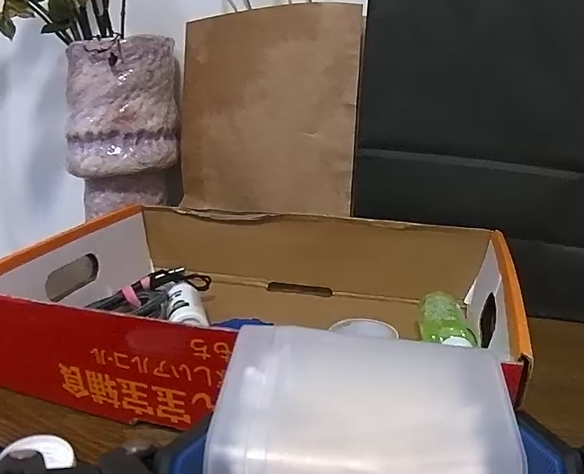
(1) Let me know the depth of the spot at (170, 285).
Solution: 40.1 cm.
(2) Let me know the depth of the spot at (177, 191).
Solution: 62.2 cm.
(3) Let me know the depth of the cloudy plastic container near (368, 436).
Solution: 11.3 cm.
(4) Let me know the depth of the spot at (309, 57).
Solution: 48.6 cm.
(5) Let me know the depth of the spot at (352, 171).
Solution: 48.7 cm.
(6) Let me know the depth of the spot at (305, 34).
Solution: 48.6 cm.
